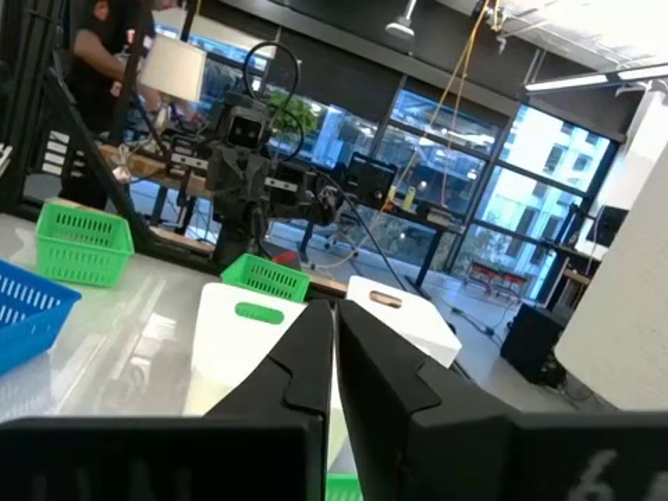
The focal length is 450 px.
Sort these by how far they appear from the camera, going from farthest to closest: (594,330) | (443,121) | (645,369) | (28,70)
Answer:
(443,121) → (28,70) → (594,330) → (645,369)

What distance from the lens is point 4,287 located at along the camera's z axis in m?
0.40

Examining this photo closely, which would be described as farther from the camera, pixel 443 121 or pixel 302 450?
pixel 443 121

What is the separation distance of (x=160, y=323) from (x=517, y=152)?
13.228ft

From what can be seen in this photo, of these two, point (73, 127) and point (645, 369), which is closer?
point (645, 369)

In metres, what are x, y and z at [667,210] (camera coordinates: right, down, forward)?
(0.195, -0.023, 0.278)

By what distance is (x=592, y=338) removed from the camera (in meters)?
0.30

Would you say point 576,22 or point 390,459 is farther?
point 576,22

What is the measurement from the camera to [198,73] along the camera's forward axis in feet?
5.16

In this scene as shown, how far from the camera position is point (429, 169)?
395.5 cm

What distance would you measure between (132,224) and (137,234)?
0.02m

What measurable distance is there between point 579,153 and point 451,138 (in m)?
1.15

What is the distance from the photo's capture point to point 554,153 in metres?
4.05

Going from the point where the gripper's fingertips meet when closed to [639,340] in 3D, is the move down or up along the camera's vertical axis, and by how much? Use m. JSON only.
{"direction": "down", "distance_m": 0.033}

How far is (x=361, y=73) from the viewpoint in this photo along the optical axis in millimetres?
3714

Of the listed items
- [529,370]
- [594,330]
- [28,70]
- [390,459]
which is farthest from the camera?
[529,370]

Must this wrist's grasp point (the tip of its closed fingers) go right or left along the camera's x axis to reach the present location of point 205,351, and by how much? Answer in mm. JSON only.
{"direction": "left", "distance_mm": 115}

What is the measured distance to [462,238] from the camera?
161.06 inches

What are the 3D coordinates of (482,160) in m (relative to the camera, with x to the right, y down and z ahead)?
(1.264, -0.771, 3.993)

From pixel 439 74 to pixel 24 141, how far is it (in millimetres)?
3625

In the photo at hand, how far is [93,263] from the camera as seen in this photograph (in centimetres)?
53.3

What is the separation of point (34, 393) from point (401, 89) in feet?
12.49

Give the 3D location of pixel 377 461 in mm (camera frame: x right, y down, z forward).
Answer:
(7, 34, 74)

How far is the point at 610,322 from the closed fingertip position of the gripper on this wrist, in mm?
250

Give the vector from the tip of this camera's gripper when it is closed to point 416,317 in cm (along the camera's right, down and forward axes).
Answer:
(10.8, 7.3, 51.5)

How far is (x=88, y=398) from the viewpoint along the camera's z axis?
1.185ft

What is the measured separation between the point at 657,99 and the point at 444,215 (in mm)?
1944
